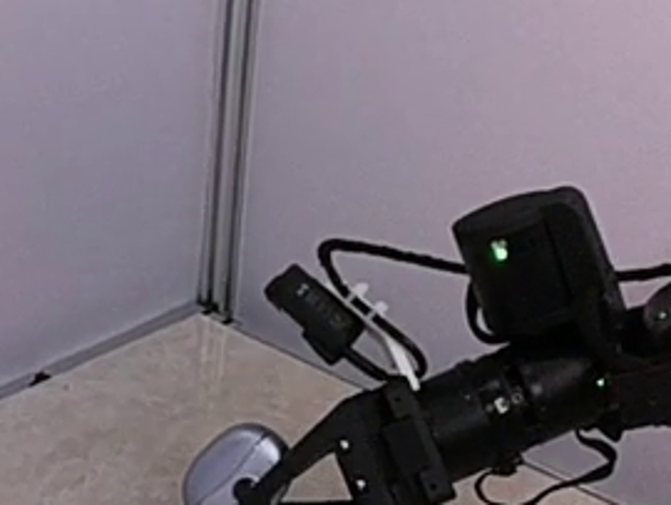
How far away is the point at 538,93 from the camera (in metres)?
0.736

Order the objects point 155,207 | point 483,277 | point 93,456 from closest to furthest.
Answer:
point 483,277
point 93,456
point 155,207

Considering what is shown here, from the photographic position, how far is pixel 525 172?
2.492ft

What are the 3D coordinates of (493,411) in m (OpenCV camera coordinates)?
(0.078, 0.077, 0.424)

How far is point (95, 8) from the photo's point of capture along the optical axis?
736 millimetres

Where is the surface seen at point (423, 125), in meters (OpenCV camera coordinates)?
(0.082, -0.117, 0.804)

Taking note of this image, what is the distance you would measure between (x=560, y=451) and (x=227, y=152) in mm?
453

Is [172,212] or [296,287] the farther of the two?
[172,212]

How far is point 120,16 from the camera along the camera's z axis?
0.760 meters

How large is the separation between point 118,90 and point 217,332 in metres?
0.263

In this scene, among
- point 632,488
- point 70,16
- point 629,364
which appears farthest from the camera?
point 632,488

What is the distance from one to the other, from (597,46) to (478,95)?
0.120 m

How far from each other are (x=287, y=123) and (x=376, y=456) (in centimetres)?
52.8

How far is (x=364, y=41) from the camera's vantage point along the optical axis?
2.683ft

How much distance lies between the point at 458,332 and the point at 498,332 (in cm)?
39.3

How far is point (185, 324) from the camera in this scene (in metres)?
0.890

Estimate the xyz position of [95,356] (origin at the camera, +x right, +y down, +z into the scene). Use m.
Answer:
(-0.236, 0.101, 0.838)

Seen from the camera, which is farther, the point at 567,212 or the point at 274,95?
the point at 274,95

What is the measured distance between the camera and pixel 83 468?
646 millimetres

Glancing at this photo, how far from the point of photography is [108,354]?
2.672 feet

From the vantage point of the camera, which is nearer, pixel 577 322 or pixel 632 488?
pixel 577 322

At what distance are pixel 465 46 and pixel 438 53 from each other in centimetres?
2.8

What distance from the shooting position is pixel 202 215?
94.0 cm
